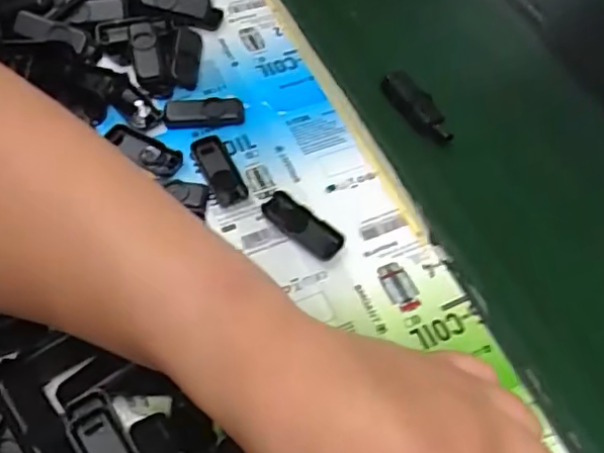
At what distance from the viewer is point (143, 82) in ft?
1.15

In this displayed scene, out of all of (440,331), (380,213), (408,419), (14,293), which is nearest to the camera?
(408,419)

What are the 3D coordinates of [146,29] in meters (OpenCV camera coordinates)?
(-0.095, -0.119, 0.369)

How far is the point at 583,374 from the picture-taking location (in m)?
0.36

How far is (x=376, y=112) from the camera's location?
0.40 metres

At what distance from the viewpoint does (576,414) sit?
1.200ft

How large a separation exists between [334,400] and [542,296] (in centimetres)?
20.6

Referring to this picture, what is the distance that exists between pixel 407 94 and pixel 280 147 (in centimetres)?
9.0

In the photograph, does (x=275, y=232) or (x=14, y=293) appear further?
(x=275, y=232)

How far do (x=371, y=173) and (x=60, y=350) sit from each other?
0.596ft

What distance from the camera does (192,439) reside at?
0.817 feet

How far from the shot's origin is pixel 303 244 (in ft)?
1.01

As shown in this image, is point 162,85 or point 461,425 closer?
point 461,425

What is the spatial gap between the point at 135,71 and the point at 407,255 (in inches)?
7.43

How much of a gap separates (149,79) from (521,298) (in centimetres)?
24.9

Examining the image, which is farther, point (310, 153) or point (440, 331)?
point (310, 153)

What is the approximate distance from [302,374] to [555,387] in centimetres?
22.8

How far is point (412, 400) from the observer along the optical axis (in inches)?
7.61

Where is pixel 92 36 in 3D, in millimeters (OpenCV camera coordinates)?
(-126, -114, 367)

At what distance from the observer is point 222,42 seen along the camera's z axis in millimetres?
388

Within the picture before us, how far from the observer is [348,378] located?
0.20 meters

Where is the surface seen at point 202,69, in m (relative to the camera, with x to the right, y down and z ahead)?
(-0.062, -0.098, 0.378)

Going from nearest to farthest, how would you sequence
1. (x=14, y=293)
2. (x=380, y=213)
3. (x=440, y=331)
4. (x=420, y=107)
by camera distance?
(x=14, y=293) < (x=440, y=331) < (x=380, y=213) < (x=420, y=107)
